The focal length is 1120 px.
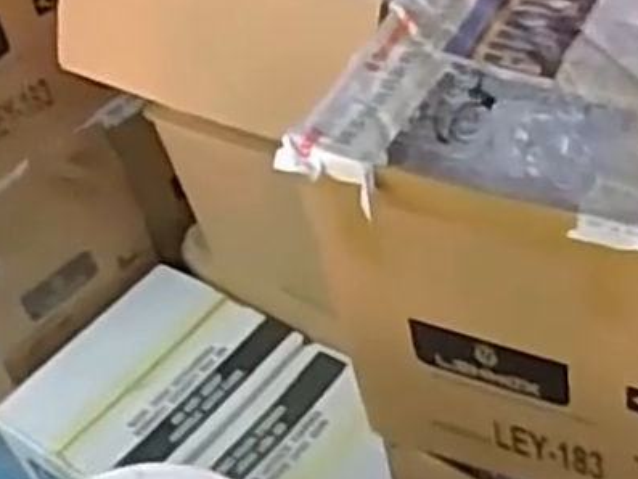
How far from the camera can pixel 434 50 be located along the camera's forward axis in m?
1.034

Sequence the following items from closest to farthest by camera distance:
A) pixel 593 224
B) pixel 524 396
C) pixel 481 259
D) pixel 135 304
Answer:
pixel 593 224 → pixel 481 259 → pixel 524 396 → pixel 135 304

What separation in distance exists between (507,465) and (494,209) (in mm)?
364

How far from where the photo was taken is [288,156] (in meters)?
0.958

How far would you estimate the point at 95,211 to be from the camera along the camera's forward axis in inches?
74.20

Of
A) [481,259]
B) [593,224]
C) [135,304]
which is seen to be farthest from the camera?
[135,304]

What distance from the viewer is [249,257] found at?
187.6cm

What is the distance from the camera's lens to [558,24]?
1026mm

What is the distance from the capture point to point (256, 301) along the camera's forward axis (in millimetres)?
1869

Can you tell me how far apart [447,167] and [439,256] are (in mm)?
84

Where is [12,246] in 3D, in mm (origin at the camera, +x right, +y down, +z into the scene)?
(-458, 12, 1796)

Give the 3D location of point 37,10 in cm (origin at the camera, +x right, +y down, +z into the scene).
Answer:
(-39.1, -32.3, 167.4)

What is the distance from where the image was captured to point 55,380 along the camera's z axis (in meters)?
1.813

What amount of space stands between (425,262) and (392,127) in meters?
0.125

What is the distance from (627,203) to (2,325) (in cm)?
121.5

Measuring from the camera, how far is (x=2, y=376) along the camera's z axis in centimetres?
190.5

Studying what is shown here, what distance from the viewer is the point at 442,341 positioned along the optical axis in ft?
3.477

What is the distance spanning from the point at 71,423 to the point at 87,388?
0.062 metres

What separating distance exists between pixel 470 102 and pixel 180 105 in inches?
26.79

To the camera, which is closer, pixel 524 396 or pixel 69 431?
pixel 524 396

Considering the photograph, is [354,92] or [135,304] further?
[135,304]

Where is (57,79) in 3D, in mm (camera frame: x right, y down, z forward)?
(-383, -237, 1757)

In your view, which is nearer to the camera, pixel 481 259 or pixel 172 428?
pixel 481 259
